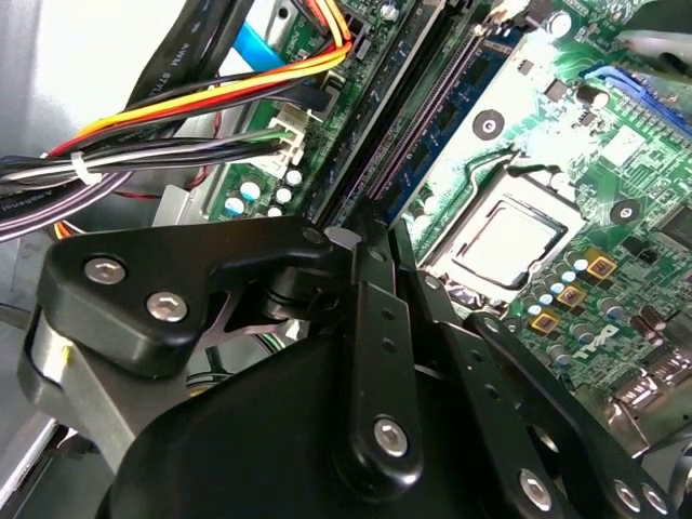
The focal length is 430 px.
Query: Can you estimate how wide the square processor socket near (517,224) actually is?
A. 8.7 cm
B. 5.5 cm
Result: B
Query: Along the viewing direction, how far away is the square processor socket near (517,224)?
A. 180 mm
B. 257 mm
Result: A
